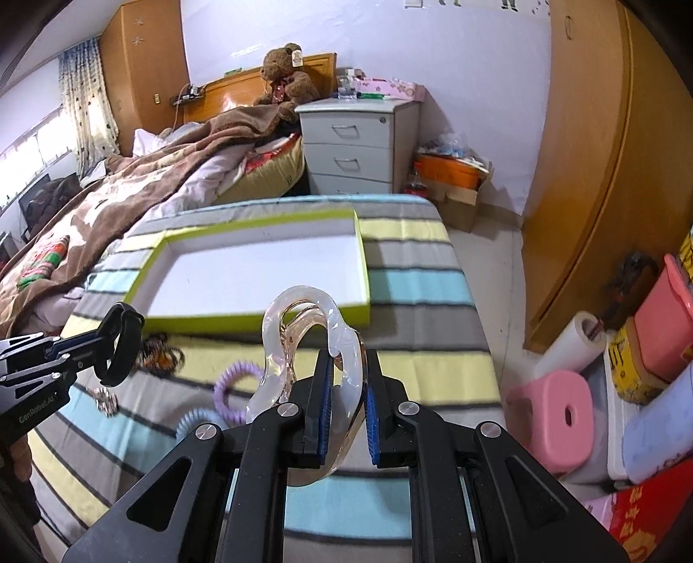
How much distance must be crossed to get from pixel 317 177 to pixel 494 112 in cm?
90.4

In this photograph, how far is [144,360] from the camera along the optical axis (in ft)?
0.68

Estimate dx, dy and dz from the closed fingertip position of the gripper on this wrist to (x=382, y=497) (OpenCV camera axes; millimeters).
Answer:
(24, 101, 8)

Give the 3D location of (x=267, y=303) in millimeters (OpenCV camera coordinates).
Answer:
(-78, 13, 260)

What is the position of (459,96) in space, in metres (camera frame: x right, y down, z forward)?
(0.541, -0.913, 0.921)

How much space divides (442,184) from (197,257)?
104.6cm

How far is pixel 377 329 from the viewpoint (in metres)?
0.23

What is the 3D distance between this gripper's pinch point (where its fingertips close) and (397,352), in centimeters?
9.8

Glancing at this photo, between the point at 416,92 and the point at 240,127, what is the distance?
0.78 meters

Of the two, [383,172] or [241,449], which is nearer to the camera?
[241,449]

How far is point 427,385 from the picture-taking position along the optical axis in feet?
0.63

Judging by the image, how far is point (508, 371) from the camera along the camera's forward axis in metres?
0.69

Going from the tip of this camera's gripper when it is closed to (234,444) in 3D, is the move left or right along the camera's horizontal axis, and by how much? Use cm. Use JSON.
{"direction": "left", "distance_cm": 3.4}

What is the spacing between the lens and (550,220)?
667mm

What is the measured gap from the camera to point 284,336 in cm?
12.7

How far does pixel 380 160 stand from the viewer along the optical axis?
903 mm

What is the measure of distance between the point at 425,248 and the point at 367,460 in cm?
23.9

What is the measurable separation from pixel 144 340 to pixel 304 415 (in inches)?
9.96

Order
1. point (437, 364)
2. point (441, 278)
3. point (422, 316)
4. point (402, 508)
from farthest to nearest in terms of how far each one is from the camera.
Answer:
point (441, 278) → point (422, 316) → point (437, 364) → point (402, 508)

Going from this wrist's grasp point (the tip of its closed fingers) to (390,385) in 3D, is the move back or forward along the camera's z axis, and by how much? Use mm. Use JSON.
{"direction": "back", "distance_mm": 37}

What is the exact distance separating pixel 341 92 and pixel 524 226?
108.2cm

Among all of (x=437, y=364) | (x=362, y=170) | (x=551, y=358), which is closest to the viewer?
(x=437, y=364)

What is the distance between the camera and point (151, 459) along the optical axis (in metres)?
0.15

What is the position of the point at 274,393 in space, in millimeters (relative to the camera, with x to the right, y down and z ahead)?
(-32, 46, 111)

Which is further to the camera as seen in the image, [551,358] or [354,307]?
[551,358]

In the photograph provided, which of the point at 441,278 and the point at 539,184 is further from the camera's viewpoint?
the point at 539,184

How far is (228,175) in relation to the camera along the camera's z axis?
2.669 ft
